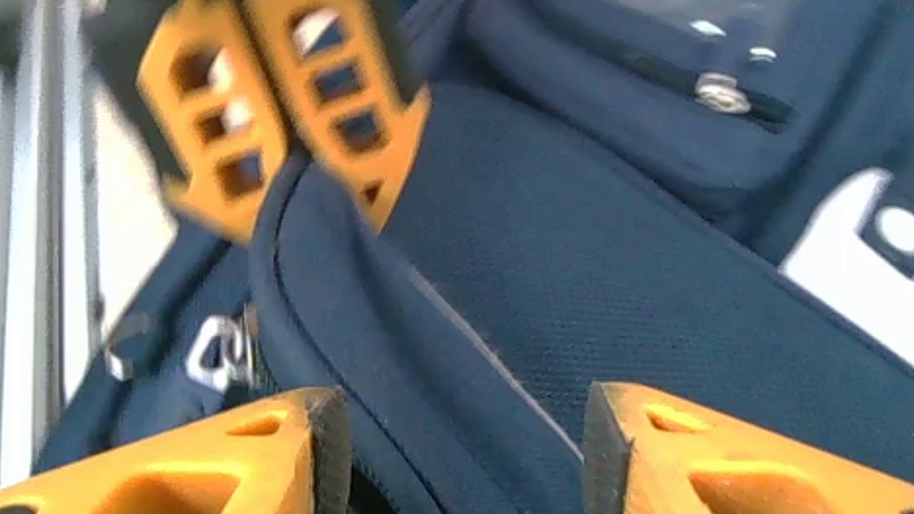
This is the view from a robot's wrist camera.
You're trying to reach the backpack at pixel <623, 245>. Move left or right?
Right.

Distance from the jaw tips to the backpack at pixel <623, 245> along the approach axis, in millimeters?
I'd say 123 mm.

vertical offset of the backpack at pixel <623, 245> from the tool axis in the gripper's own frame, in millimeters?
Shift 53 mm down.

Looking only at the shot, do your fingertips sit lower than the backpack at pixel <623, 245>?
Yes.

